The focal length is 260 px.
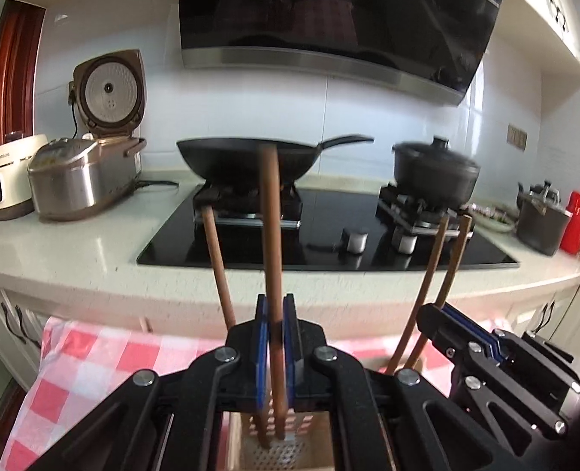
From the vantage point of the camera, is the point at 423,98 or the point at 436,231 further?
the point at 423,98

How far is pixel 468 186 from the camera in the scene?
0.51 m

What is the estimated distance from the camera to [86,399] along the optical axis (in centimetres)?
21.3

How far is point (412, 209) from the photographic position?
1.804ft

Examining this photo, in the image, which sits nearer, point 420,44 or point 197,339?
point 197,339

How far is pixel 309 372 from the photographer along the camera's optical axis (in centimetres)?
7.4

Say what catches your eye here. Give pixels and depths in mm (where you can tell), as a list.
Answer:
- checked cloth (75, 368): 247 mm
- upright wooden chopstick (273, 230)
- white perforated holder (277, 458): 203 mm

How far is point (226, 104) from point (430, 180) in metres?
0.61

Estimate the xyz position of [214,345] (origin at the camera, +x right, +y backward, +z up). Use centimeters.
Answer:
(-10.7, -34.6, -15.7)

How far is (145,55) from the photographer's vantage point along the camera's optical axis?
24.19 inches

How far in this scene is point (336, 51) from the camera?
591 mm

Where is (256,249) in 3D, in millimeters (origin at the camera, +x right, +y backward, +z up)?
(-54, -426, -22)

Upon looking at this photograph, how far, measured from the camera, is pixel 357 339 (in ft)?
1.25

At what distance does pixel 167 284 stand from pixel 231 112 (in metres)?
0.62

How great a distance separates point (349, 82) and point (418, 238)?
1.788 ft

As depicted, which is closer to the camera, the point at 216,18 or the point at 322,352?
the point at 322,352

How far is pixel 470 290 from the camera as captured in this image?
14.37 inches

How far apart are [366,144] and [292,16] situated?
48.0 cm
